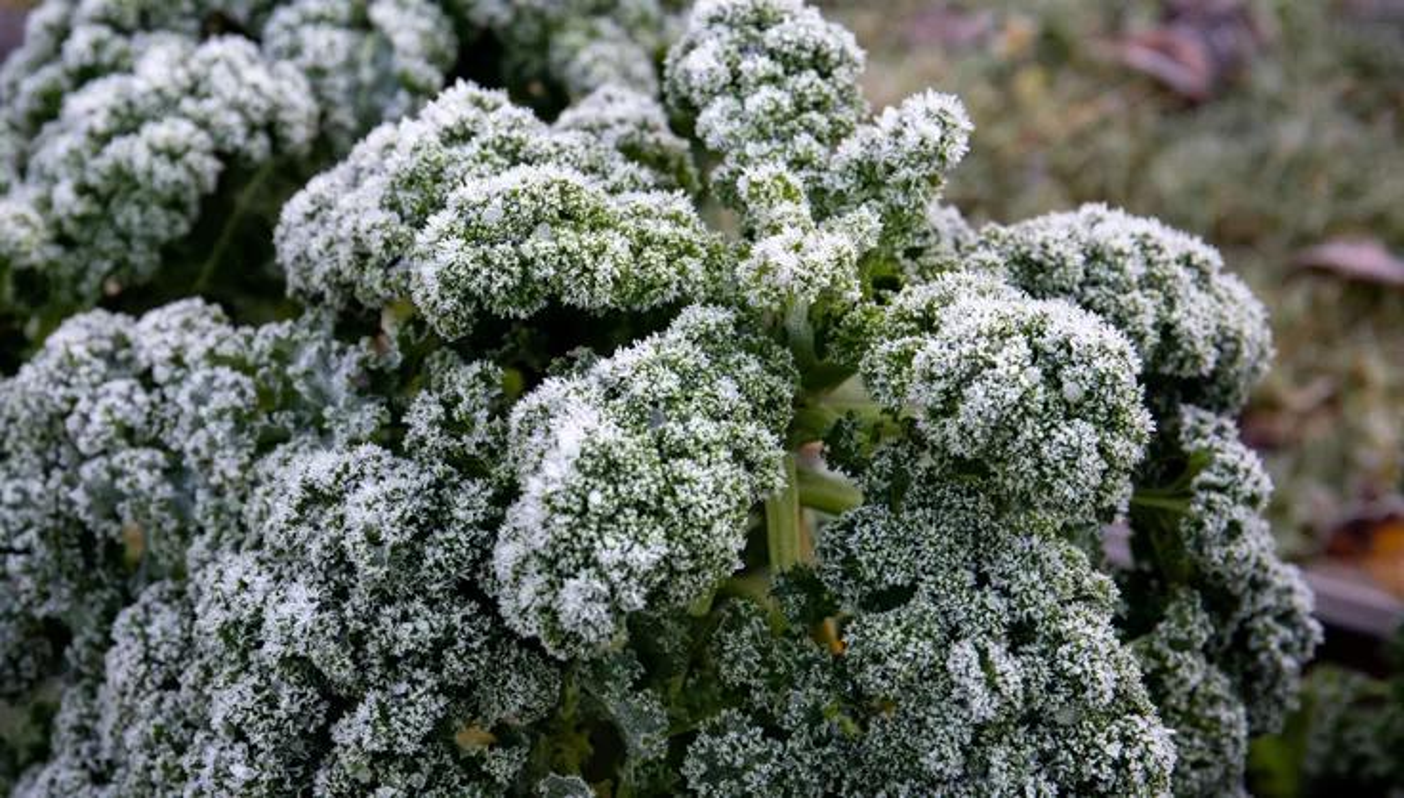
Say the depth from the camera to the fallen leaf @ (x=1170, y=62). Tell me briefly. 1466 mm.
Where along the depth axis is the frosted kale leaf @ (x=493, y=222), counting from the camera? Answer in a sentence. I'd say 621 mm.
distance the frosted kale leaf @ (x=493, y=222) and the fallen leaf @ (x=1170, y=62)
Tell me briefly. Best guess: 948 mm.
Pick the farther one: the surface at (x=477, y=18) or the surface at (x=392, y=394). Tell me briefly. Probably the surface at (x=477, y=18).
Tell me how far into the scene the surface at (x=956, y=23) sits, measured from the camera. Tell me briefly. 1520 mm from the camera.
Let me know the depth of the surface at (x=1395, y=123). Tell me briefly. Around 1434 mm.
